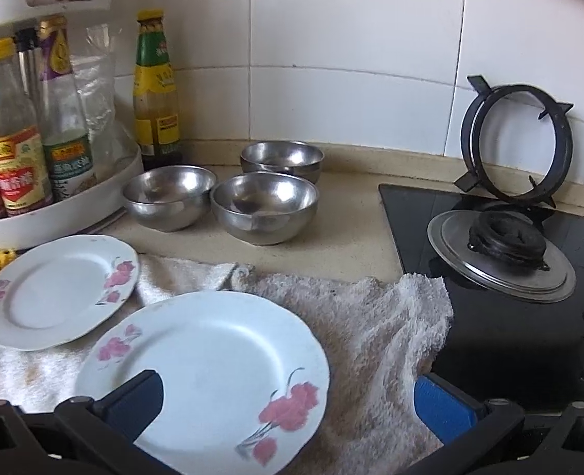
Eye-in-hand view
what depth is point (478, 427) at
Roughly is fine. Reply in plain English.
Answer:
The depth is 0.07 m.
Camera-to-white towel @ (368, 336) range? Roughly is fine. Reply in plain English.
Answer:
Estimated at 0.29 m.
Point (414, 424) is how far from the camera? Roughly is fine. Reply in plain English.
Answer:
Roughly 0.22 m.
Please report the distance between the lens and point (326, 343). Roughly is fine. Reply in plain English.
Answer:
It's about 0.29 m away.
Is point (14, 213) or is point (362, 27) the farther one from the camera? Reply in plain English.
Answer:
Point (362, 27) is further away.
